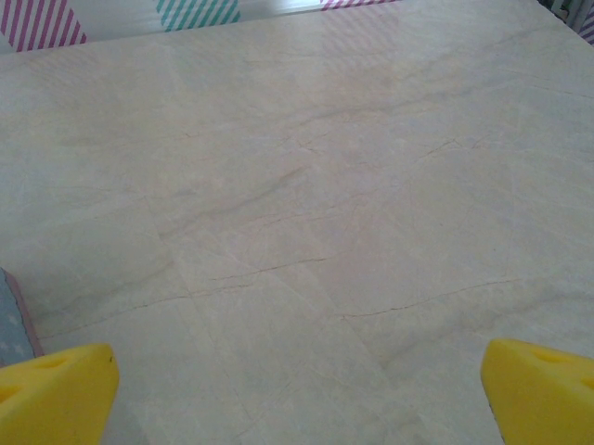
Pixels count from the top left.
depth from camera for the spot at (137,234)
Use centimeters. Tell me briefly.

Maybe 21.3 cm.

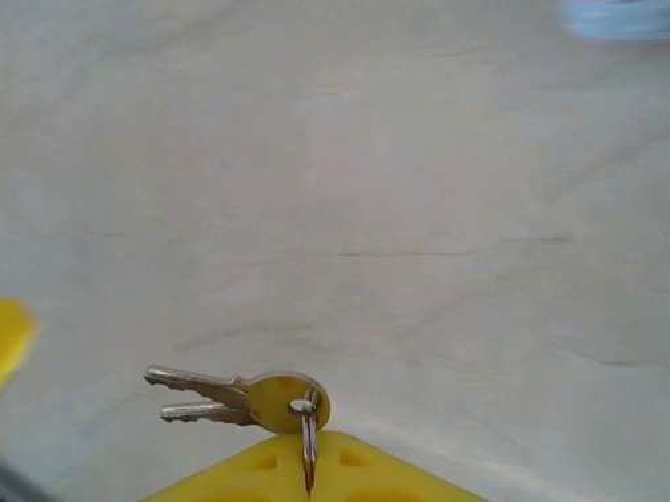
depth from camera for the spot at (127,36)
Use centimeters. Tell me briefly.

Maybe 33.0 cm.

